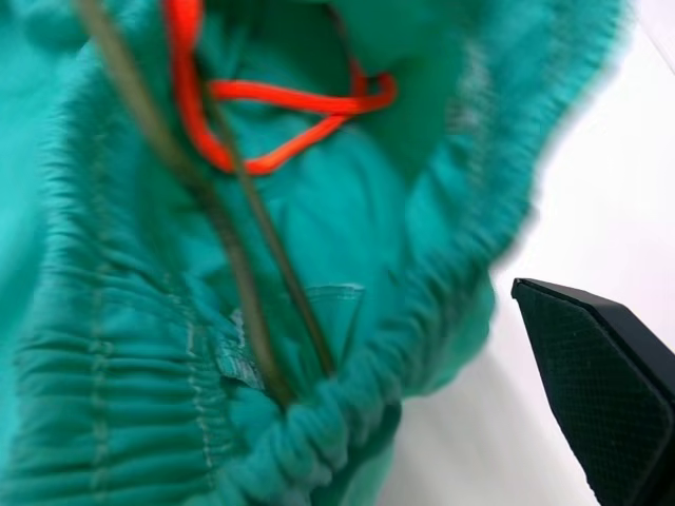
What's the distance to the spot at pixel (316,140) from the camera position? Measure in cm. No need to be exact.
about 14 centimeters

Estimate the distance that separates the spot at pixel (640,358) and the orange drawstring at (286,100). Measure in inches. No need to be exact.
about 5 inches

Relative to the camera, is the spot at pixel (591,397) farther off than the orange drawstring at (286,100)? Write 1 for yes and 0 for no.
0

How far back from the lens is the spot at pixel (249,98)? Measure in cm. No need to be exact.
about 14 centimeters

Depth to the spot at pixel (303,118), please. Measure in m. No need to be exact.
about 0.14 meters

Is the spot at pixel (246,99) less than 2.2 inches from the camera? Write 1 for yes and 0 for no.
0

